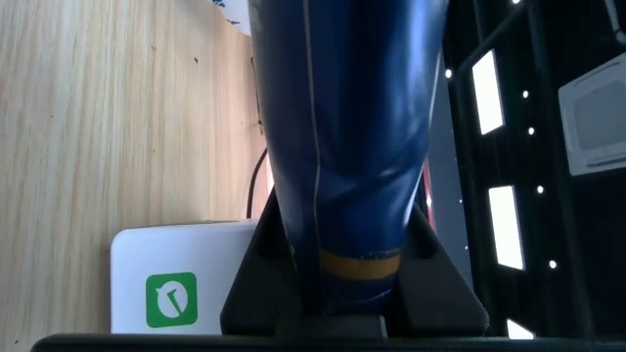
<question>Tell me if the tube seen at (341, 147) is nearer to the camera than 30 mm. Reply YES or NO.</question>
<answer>NO</answer>
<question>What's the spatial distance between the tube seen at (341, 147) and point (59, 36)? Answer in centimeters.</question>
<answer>about 10.8 cm</answer>
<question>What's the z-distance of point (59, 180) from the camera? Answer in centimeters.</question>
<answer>about 9.7 cm</answer>
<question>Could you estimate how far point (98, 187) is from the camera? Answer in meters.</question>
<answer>about 0.113 m</answer>
